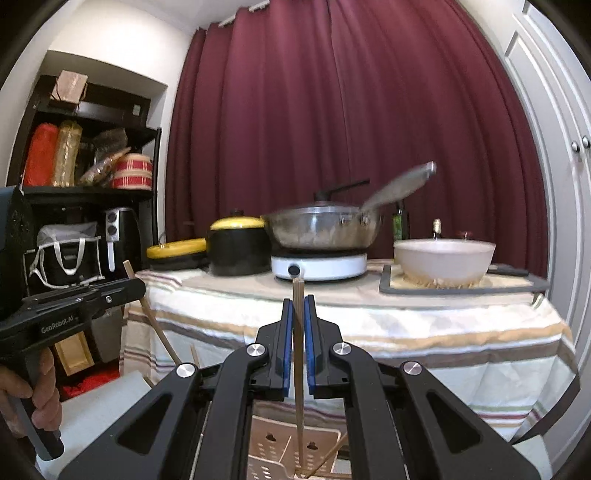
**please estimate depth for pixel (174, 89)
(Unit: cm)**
101.6 centimetres

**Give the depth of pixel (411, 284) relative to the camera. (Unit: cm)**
41.2 centimetres

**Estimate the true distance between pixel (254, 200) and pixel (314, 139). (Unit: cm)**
39.0 centimetres

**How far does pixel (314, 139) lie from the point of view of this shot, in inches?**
35.1 inches

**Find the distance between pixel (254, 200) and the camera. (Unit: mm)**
1023 millimetres

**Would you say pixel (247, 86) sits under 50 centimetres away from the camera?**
no

